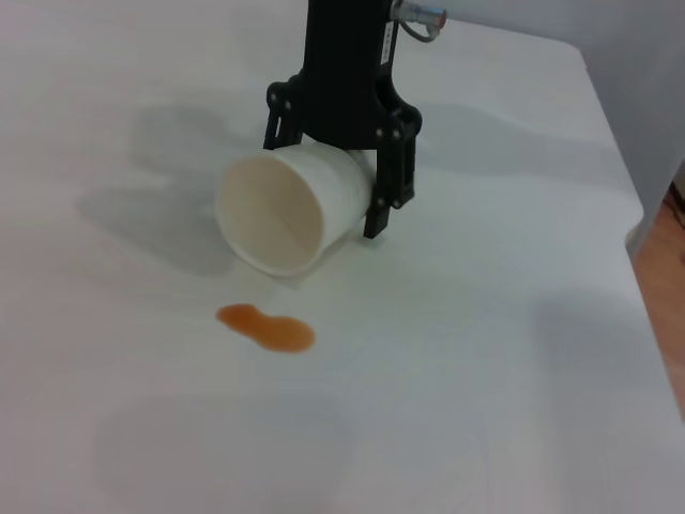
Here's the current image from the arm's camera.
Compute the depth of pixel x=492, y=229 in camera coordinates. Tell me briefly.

Around 43.7 centimetres.

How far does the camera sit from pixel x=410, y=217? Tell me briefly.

Roughly 43.3 centimetres.

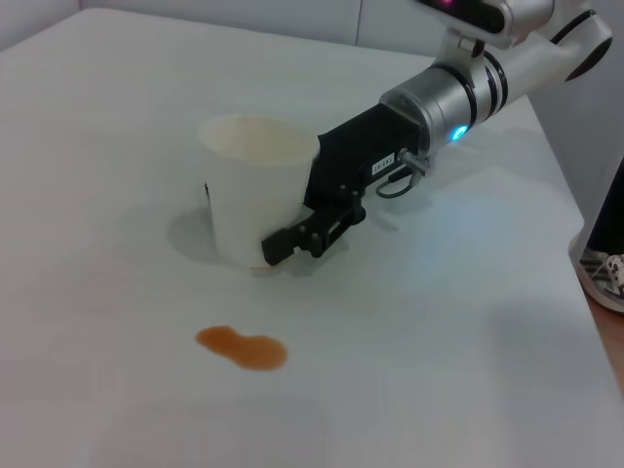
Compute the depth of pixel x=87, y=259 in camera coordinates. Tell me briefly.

Around 37.6 centimetres.

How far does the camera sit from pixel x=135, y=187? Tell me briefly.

Roughly 45.4 centimetres.

